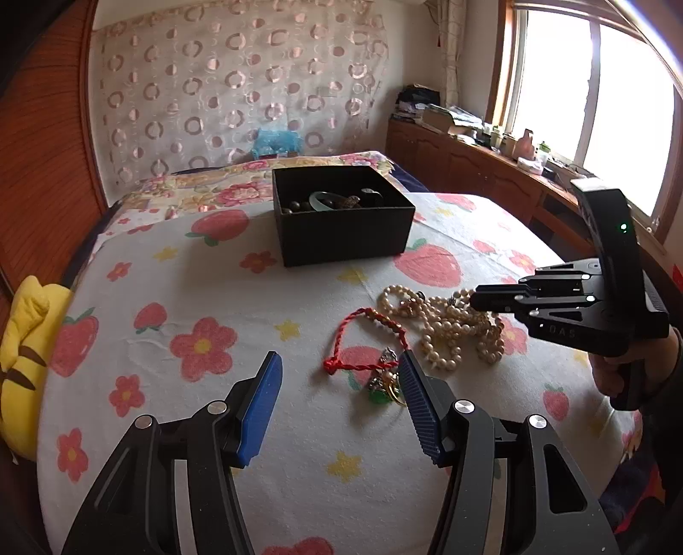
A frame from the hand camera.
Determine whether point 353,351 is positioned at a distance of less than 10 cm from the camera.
no
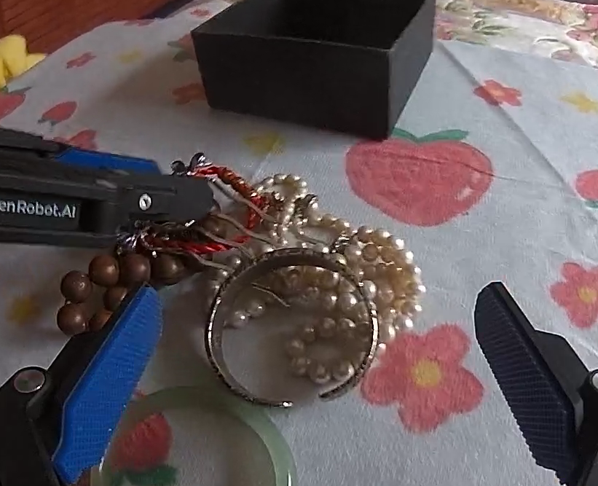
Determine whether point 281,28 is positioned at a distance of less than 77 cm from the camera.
yes
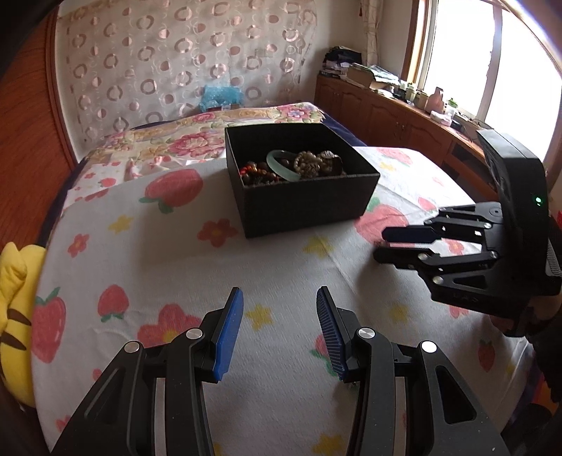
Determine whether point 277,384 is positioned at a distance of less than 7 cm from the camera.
no
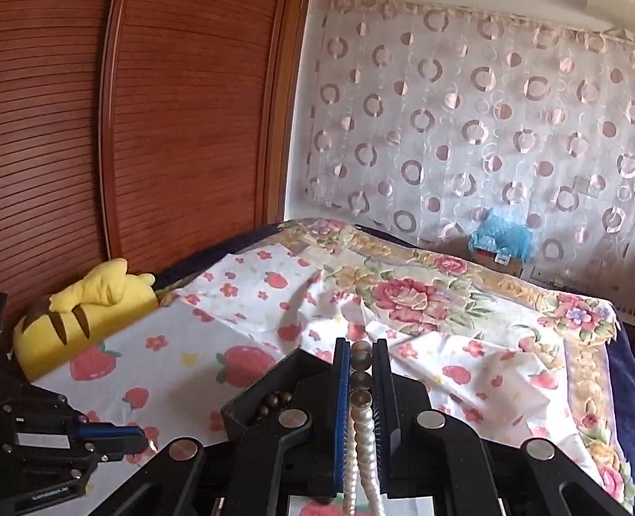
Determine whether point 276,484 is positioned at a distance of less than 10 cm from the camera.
yes
